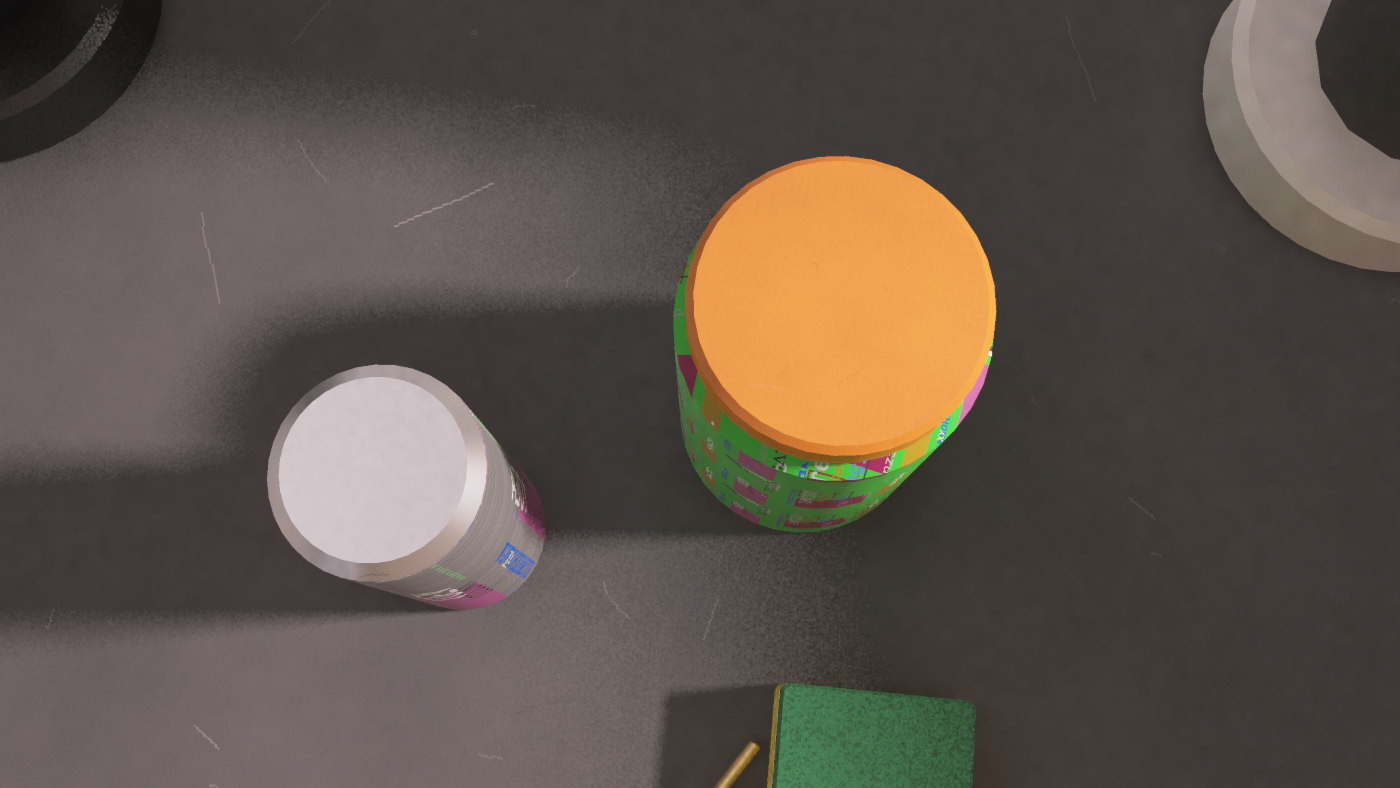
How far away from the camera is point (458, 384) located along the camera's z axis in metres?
0.466

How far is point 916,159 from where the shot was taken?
482 millimetres

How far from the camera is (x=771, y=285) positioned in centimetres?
32.4

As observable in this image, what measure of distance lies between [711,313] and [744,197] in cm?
3.0

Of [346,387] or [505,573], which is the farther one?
[505,573]

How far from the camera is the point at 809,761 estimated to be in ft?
1.328

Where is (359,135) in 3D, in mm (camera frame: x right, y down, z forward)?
(-121, -92, 485)

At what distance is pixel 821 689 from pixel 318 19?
298 mm

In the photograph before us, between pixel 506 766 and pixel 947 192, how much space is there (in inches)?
9.71

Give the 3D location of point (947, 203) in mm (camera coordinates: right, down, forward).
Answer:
(60, -46, 329)

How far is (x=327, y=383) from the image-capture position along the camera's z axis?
0.331 meters

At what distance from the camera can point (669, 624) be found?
1.472ft

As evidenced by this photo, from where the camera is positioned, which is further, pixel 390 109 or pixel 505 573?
pixel 390 109

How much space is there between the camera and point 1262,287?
472 mm

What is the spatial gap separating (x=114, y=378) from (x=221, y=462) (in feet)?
0.159

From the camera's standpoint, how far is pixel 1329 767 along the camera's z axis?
43.9 cm

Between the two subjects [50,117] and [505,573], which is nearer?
[505,573]
